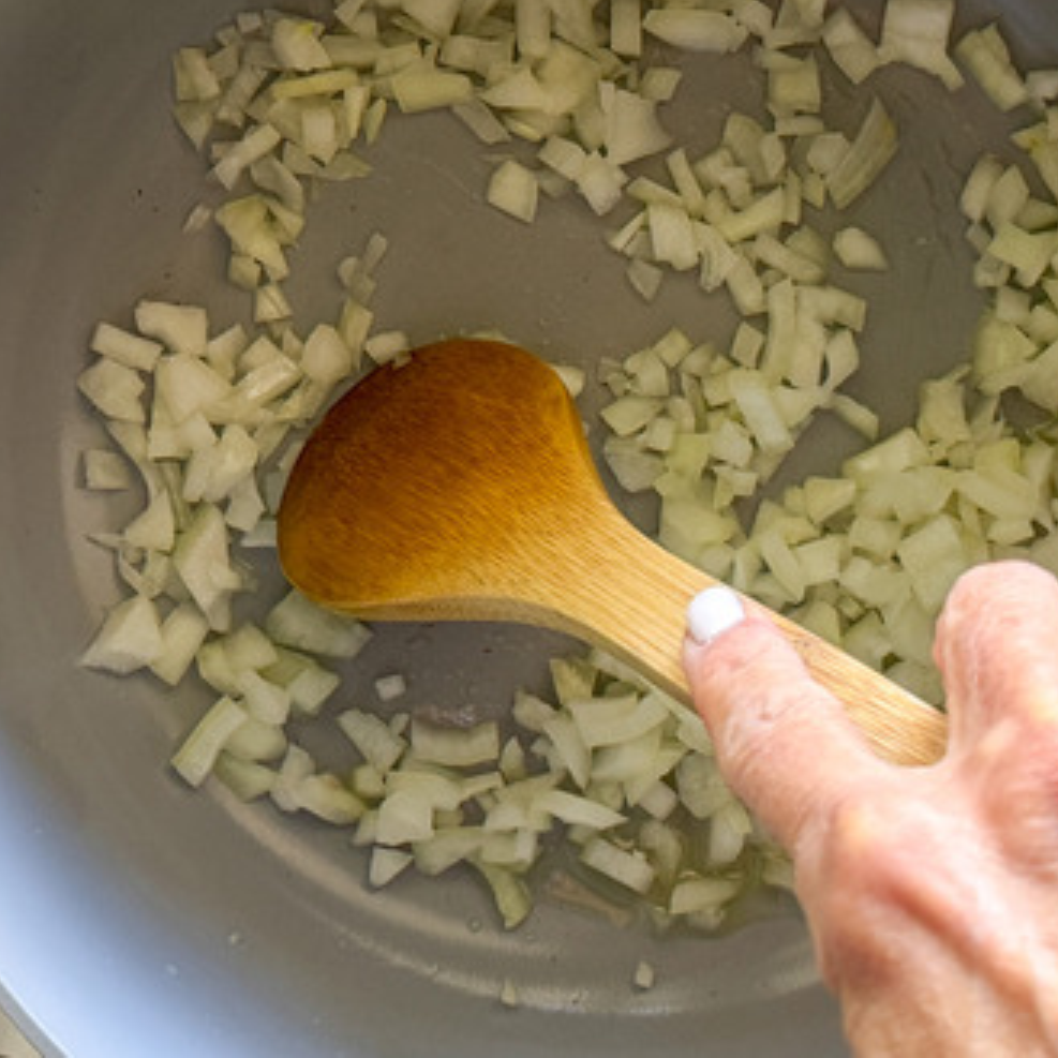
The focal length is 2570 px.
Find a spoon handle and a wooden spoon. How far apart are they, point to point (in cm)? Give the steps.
Spoon handle: at (654, 641), depth ≈ 43.7 cm
Wooden spoon: at (516, 529), depth ≈ 46.0 cm
Gap in the image plane ≈ 2.9 cm
Depth gap = 46.0 - 43.7 = 2.3 cm
Distance = √(gap in the image plane² + depth gap²) = √(2.9² + 2.3²) = 3.7 cm
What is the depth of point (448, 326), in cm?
50.2
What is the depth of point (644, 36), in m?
0.51
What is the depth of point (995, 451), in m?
0.49
